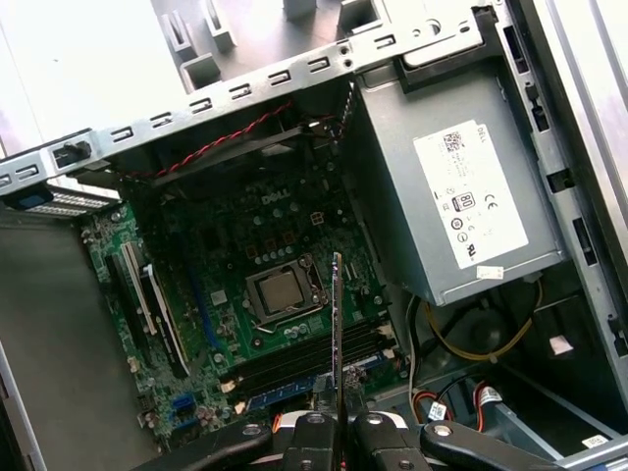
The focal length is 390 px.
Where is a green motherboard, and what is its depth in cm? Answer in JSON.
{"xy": [238, 260], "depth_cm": 35.8}
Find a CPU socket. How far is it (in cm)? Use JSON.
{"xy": [287, 291], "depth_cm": 35.4}
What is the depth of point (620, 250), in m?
0.205
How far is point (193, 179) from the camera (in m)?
0.244
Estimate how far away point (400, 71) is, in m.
0.212
